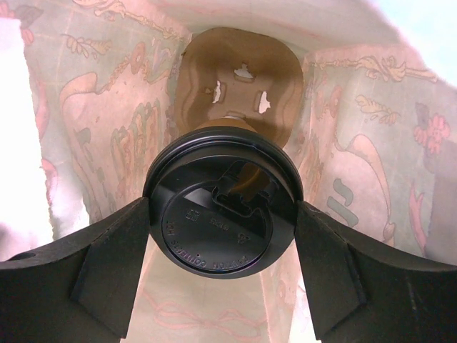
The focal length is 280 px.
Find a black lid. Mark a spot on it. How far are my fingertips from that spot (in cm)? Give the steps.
Where the fingertips would meet: pixel (221, 206), depth ≈ 14.9 cm
Black lid: pixel (178, 186), depth ≈ 13.6 cm
Forward = object depth - fingertip depth = 13.6 - 14.9 = -1.3 cm
Right of the fingertips ≈ -2.0 cm
Down from the fingertips ≈ -1.1 cm
Total distance = √(forward² + right² + down²) = √((-1.3)² + (-2.0)² + (-1.1)²) = 2.6 cm
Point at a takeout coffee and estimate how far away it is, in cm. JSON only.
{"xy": [214, 239], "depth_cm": 14.5}
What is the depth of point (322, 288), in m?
0.104
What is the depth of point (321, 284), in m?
0.105
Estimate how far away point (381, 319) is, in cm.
6.6
